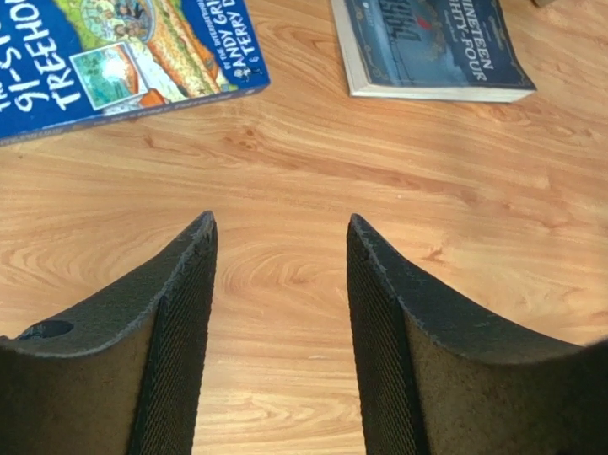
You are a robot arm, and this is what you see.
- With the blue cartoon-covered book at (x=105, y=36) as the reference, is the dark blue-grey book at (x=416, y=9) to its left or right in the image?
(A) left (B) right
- (B)
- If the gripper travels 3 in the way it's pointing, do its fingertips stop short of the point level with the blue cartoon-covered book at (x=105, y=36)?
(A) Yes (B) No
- (A)
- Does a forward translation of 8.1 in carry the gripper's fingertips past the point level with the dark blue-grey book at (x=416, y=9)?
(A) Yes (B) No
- (B)
